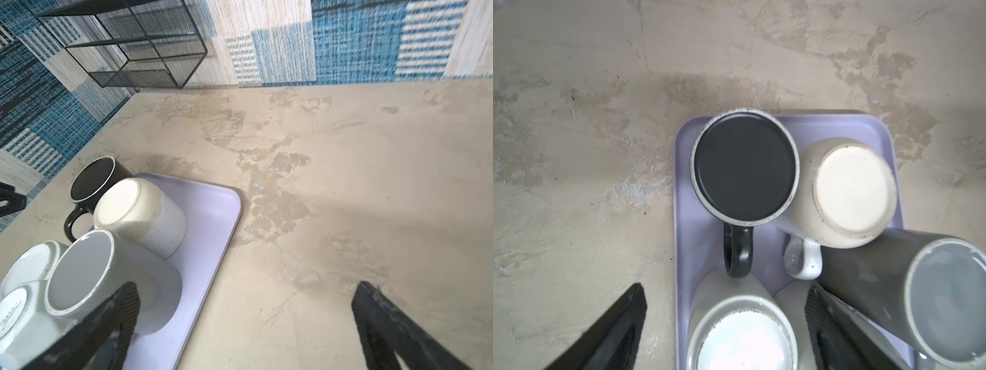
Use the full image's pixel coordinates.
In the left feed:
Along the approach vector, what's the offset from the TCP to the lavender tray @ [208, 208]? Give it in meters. around 0.22 m
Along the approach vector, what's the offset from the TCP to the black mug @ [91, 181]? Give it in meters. around 0.22 m
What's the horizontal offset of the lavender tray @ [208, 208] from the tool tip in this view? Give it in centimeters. 6 cm to the left
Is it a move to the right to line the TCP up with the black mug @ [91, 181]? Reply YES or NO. NO
